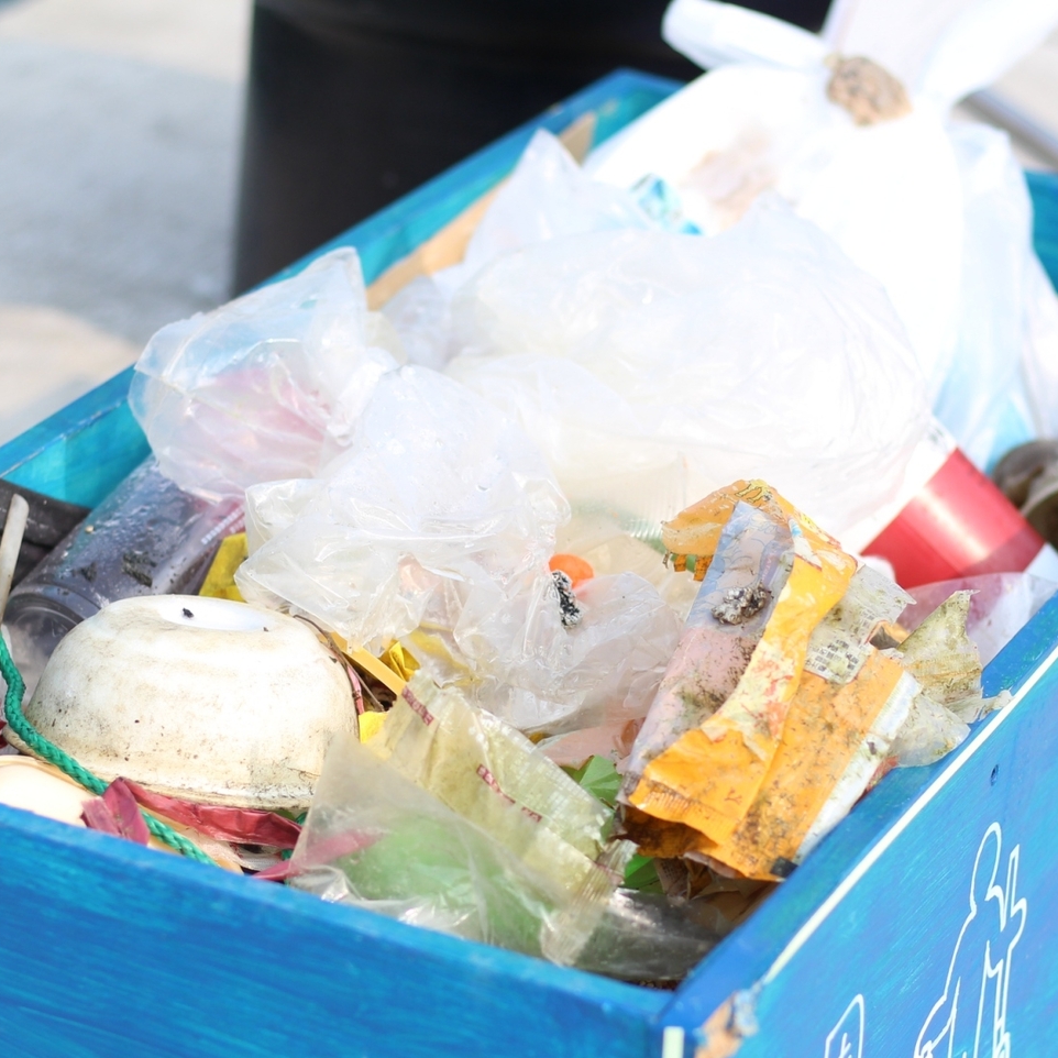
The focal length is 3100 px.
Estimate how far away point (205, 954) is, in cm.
109.4
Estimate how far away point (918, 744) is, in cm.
120.0
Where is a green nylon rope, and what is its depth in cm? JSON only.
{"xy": [70, 762], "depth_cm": 124.3}
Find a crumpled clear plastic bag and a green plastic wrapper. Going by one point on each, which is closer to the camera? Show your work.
Crumpled clear plastic bag: at (712, 359), depth ≈ 146.7 cm
Green plastic wrapper: at (460, 831), depth ≈ 119.8 cm
Comparison: 119.8 < 146.7
Answer: green plastic wrapper
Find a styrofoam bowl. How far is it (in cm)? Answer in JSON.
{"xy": [197, 698], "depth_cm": 125.1}
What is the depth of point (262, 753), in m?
1.259
